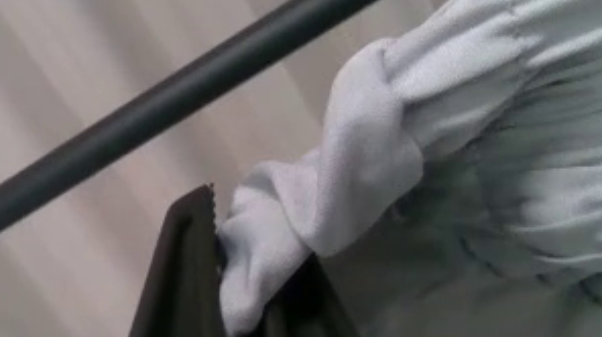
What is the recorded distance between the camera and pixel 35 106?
934 mm

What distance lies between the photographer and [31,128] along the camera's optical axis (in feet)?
3.095

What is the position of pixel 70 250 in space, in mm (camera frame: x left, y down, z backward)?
(373, 133, -1018)

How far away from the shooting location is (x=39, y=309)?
104.8 centimetres

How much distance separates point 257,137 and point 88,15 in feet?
0.974

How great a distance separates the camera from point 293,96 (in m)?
0.974

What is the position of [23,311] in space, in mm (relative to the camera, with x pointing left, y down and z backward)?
(470, 243, -1045)

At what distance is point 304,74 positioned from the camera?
0.965 m

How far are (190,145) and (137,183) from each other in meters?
0.102

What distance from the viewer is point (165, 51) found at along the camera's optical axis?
93.2 cm

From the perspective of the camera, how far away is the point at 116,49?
3.027 ft

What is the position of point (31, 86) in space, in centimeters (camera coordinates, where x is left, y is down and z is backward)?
(39.2, -12.3, -92.4)

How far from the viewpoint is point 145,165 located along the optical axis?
3.228ft

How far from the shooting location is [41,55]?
91.1 centimetres
